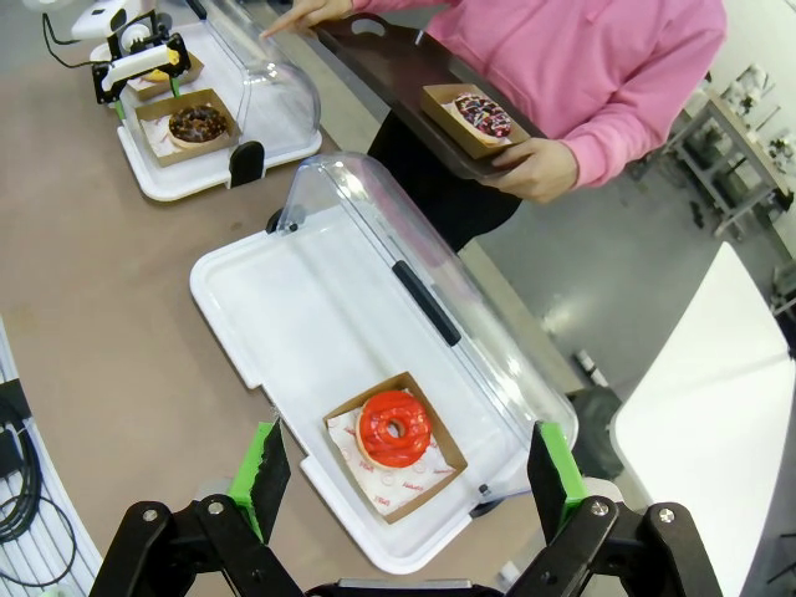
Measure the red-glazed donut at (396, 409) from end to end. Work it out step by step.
Real size ≈ 9.1 cm
Edge pixels: (394, 391), (394, 467)
Size in pixels = 467 - 391 = 76 px
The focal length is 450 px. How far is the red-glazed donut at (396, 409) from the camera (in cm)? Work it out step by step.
Distance = focal length * real size / size in pixels = 450 * 9.1 / 76 = 53.9 cm
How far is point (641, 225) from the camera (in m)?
2.948
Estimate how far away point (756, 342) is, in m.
1.119
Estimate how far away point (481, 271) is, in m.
2.072
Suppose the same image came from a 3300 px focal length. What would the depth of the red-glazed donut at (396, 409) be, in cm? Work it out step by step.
Distance = focal length * real size / size in pixels = 3300 * 9.1 / 76 = 395.1 cm
